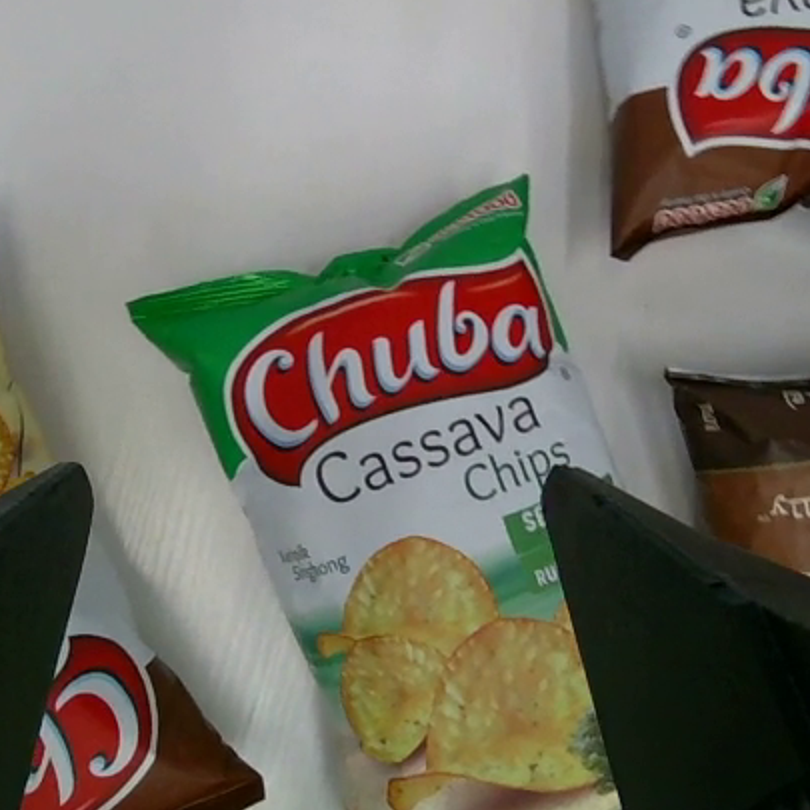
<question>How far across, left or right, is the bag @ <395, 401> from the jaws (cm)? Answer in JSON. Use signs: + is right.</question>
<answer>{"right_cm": 2.4}</answer>
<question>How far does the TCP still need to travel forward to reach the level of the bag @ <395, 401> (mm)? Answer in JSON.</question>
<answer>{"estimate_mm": 100}</answer>
